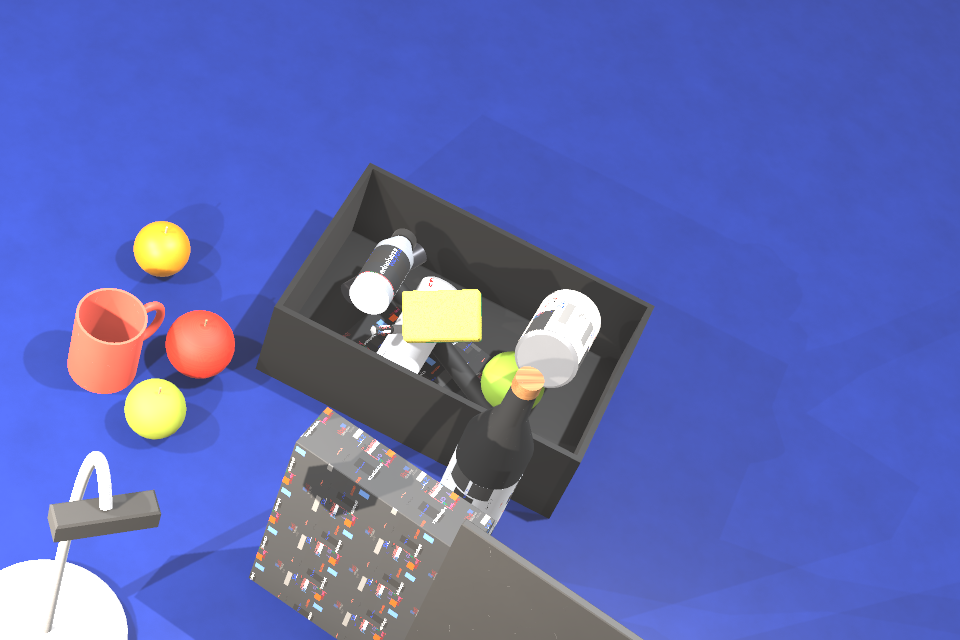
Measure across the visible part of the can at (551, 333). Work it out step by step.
Physical size: about 7.2 cm
Opposite edges: (531, 321), (586, 354)
Size in the image = sqrt((586 - 531)^2 + (354 - 321)^2) = 64 px
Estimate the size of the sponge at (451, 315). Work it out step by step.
Physical size: about 8.8 cm
Opposite edges: (403, 315), (481, 315)
Size in the image = 481 - 403 = 78 px
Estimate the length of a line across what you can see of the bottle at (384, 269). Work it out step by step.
Physical size: about 4.6 cm
Opposite edges: (367, 260), (402, 280)
Size in the image = sqrt((402 - 367)^2 + (280 - 260)^2) = 40 px
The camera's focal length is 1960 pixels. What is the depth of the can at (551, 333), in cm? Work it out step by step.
Distance from the camera = focal length * physical size / size in the image = 1960 * 7.2 / 64 = 220.5 cm
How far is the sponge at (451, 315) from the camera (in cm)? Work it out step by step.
Distance from the camera = focal length * physical size / size in the image = 1960 * 8.8 / 78 = 221.1 cm
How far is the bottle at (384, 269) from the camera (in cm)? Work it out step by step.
Distance from the camera = focal length * physical size / size in the image = 1960 * 4.6 / 40 = 225.4 cm
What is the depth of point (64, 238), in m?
2.298
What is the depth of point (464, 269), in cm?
239.0
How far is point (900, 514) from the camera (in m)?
2.382
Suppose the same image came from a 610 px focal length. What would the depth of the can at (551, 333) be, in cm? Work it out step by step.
Distance from the camera = focal length * physical size / size in the image = 610 * 7.2 / 64 = 68.6 cm
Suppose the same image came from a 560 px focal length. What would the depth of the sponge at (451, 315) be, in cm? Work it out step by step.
Distance from the camera = focal length * physical size / size in the image = 560 * 8.8 / 78 = 63.2 cm
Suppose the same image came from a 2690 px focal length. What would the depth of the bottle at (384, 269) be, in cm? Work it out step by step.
Distance from the camera = focal length * physical size / size in the image = 2690 * 4.6 / 40 = 309.3 cm
